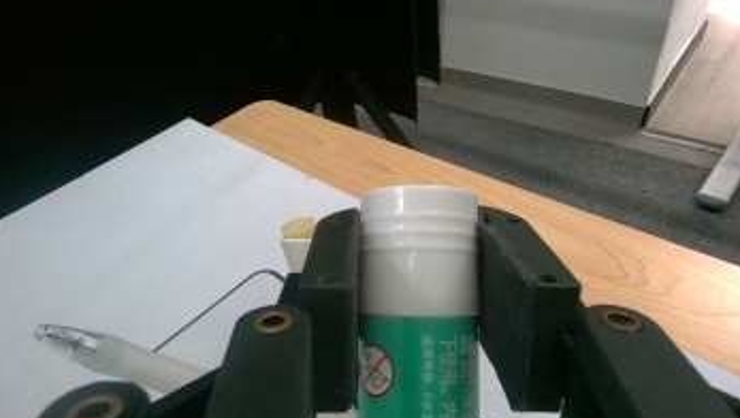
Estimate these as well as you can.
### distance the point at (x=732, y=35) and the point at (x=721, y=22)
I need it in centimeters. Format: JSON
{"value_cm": 14}

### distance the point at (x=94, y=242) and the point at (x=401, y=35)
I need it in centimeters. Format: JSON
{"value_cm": 104}

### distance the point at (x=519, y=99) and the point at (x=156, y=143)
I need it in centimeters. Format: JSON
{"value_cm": 145}

